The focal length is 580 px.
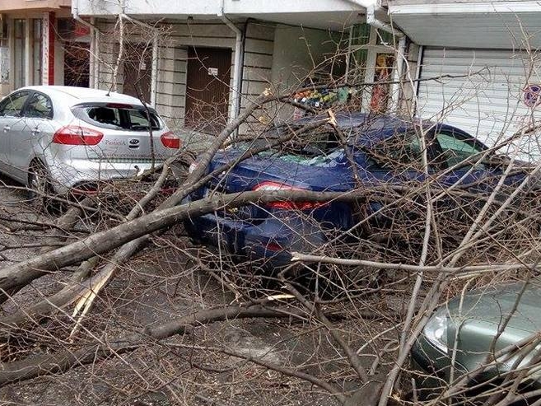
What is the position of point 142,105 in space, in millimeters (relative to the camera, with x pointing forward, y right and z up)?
(7612, -1669, 1265)

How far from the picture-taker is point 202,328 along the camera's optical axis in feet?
11.8

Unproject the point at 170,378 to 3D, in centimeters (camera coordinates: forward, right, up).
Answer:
(305, -52, -92)

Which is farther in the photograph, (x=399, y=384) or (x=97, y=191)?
(x=97, y=191)

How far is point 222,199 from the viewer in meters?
3.99

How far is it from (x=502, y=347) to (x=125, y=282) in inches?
113

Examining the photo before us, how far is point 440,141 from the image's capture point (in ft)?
17.3

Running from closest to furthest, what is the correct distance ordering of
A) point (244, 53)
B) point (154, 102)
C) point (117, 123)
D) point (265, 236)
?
point (265, 236)
point (117, 123)
point (244, 53)
point (154, 102)

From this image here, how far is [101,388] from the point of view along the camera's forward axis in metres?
3.40

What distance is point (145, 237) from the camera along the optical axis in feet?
14.2

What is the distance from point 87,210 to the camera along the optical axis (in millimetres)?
5008

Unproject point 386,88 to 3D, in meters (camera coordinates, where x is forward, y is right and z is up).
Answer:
(6.46, 1.31, 1.29)

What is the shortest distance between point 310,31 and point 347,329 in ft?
37.5

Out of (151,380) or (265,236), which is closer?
(151,380)

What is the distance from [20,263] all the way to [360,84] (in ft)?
9.65

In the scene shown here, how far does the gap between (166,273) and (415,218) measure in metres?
1.92

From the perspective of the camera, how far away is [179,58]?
648 inches

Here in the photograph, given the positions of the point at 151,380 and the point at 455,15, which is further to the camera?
the point at 455,15

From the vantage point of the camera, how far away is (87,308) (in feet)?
12.0

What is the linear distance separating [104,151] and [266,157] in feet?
8.82

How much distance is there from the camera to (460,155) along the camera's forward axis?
522 cm

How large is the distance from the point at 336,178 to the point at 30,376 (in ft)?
8.35

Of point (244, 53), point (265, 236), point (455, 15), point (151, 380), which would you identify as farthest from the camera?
point (244, 53)
